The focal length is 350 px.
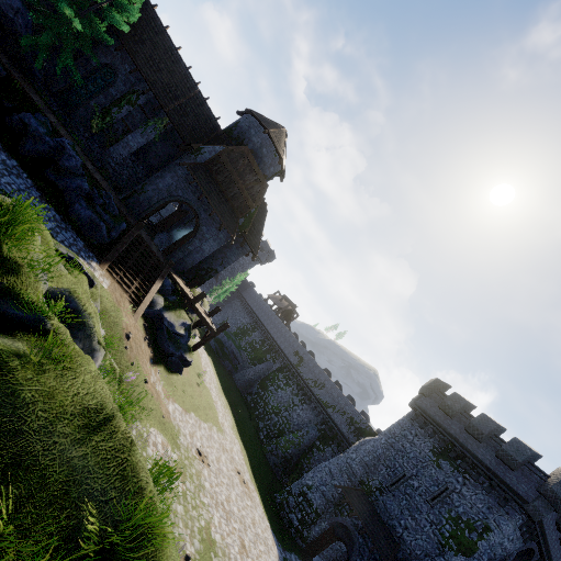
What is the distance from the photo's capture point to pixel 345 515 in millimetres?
25790

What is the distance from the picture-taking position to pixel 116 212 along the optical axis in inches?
746

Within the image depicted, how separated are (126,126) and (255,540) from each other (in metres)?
26.6

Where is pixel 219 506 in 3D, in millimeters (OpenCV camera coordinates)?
(-3114, 11242, 16768)

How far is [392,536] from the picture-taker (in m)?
23.3

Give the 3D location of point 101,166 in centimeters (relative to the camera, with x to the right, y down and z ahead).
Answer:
(-1231, -777, 2353)

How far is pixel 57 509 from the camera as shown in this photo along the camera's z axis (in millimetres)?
4176

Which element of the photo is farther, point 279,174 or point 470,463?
point 279,174

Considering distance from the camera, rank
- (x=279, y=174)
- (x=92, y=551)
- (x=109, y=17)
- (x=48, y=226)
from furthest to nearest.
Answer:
(x=279, y=174)
(x=109, y=17)
(x=48, y=226)
(x=92, y=551)

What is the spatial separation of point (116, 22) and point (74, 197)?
1028cm

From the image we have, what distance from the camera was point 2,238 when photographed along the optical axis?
240 inches

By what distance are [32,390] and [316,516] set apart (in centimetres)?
2818

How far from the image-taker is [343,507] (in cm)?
2628

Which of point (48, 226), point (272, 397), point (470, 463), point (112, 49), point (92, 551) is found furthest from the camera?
point (272, 397)

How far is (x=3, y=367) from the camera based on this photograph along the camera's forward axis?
4.36 metres

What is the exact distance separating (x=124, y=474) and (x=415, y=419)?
29.0 metres

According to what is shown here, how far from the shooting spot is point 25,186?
14.6 metres

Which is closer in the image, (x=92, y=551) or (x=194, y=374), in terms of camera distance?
(x=92, y=551)

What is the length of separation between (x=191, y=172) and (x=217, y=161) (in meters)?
2.18

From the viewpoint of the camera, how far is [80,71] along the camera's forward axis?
21842mm

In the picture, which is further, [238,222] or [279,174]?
[279,174]

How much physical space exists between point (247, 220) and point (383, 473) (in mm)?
21901

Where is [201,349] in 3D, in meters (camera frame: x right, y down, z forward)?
(-9.00, 7.77, 38.45)
